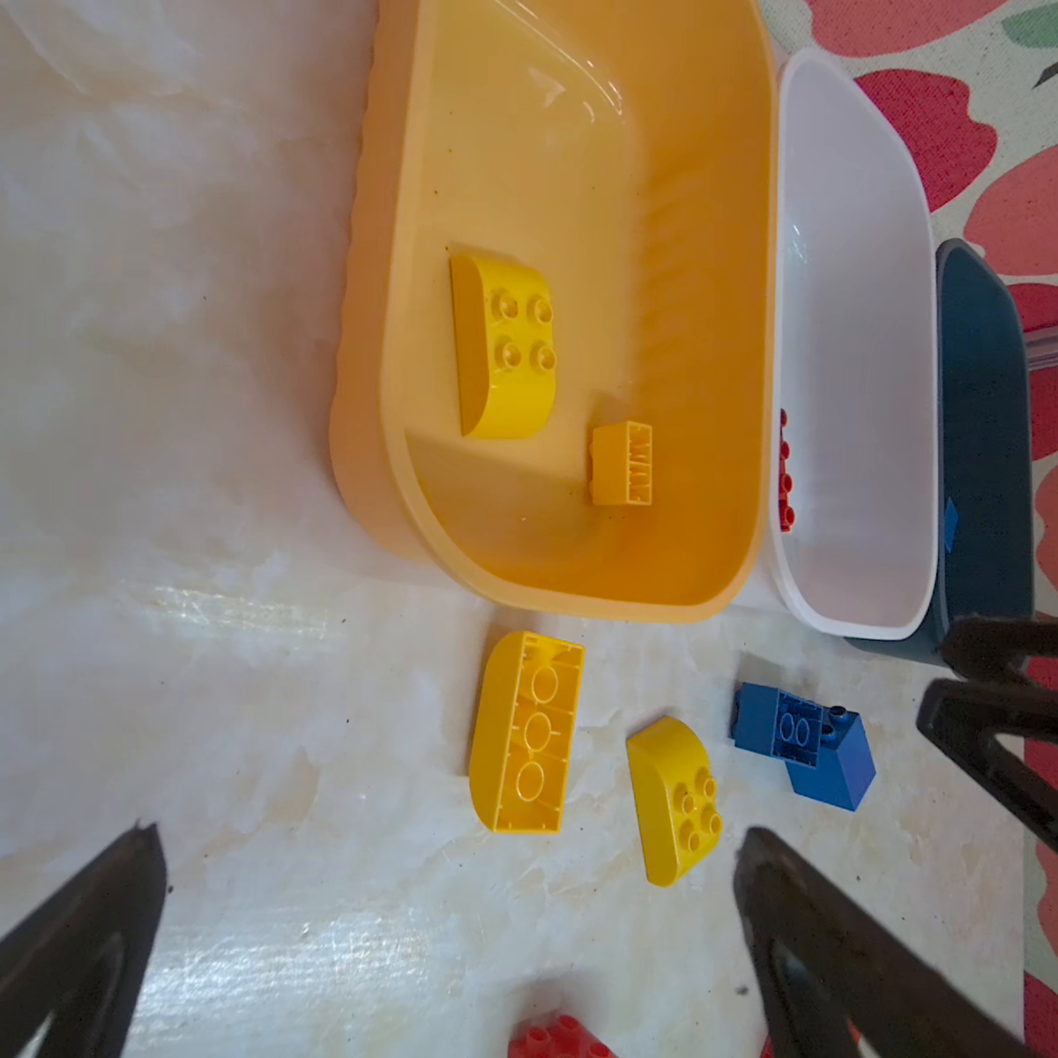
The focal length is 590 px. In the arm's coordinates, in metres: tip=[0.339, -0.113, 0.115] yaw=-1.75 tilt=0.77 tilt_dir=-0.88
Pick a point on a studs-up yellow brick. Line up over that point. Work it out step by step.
Studs-up yellow brick: at (503, 310)
Spot straight below the gripper: (258, 724)
Error right in the image ≈ 0.072 m
Error up in the image ≈ 0.129 m
Image right, in the arm's axes = (cos(yaw), sin(yaw)) = (cos(-1.75), sin(-1.75)) = (-0.178, -0.984)
Image up, in the arm's axes = (-sin(yaw), cos(yaw)) = (0.984, -0.178)
Move = error right × image right + error up × image up = 0.072 × (-0.178, -0.984) + 0.129 × (0.984, -0.178) = (0.114, -0.094) m
Goal = tip + move = (0.339, -0.113) + (0.114, -0.094) = (0.453, -0.207) m
Length of the move = √(0.114² + (-0.094)²) = 0.148 m
Lined up before moving (within 0.02 m)? 0.148 ≥ 0.02, so no
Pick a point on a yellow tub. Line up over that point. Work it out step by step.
Yellow tub: at (569, 141)
Spot straight below the gripper: (258, 724)
Error right in the image ≈ 0.126 m
Error up in the image ≈ 0.222 m
Image right, in the arm's axes = (cos(yaw), sin(yaw)) = (cos(-1.75), sin(-1.75)) = (-0.178, -0.984)
Image up, in the arm's axes = (-sin(yaw), cos(yaw)) = (0.984, -0.178)
Move = error right × image right + error up × image up = 0.126 × (-0.178, -0.984) + 0.222 × (0.984, -0.178) = (0.196, -0.163) m
Goal = tip + move = (0.339, -0.113) + (0.196, -0.163) = (0.535, -0.276) m
Length of the move = √(0.196² + (-0.163)²) = 0.255 m
Lined up before moving (within 0.02 m)? 0.255 ≥ 0.02, so no
